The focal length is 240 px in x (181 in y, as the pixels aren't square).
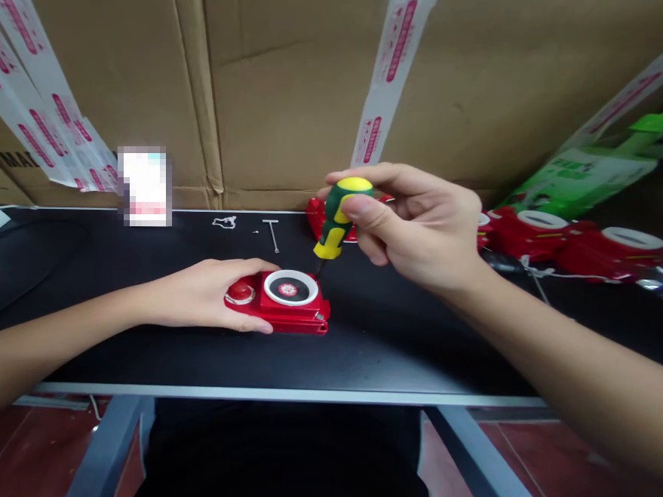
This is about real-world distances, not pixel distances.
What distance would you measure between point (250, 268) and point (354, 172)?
5.58 inches

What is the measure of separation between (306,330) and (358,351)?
6.0cm

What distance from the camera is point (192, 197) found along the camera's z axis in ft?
1.32

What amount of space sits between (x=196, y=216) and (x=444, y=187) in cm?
37.3

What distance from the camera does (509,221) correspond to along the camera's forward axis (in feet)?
1.59

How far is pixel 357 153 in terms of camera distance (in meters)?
0.43

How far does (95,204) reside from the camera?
1.175 ft

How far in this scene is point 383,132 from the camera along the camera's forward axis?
0.41 metres

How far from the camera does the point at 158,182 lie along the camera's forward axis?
1.118 feet

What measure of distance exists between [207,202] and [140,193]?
0.419 feet

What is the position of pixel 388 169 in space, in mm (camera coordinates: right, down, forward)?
(36, -71, 187)

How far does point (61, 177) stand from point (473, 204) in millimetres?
580

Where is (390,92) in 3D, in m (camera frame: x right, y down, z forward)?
(0.072, -0.277, 0.369)

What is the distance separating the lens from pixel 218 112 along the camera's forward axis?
321 mm

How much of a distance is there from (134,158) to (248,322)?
38.5 cm

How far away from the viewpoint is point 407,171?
188 millimetres

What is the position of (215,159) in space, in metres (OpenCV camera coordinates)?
(-0.191, -0.202, 0.367)

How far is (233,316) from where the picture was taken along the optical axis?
0.20 m
